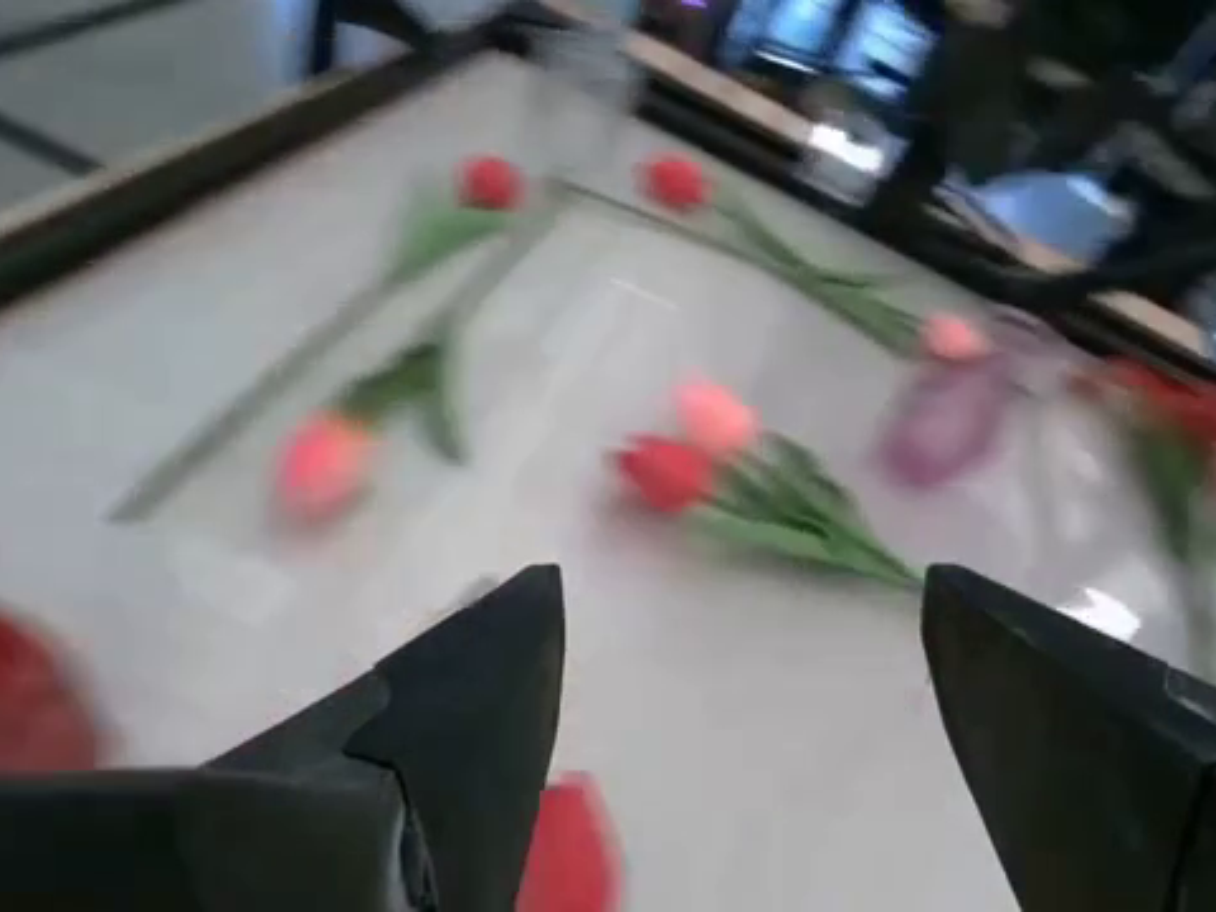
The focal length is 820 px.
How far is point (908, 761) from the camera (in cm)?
35.8
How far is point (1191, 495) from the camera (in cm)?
58.2
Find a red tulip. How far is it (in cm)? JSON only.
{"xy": [665, 464], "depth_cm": 37.8}
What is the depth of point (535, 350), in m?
0.45
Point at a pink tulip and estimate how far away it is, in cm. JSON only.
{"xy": [333, 444], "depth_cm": 32.2}
